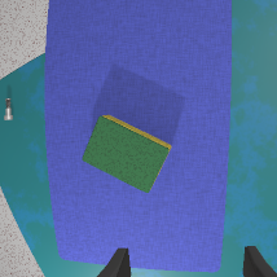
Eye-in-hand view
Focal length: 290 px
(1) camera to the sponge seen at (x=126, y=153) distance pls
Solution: 15 inches
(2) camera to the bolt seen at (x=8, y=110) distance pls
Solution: 18 inches
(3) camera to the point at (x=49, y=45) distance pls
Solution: 17 inches
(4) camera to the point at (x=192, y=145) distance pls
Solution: 16 inches
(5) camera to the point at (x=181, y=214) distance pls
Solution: 17 inches
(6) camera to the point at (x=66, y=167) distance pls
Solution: 18 inches
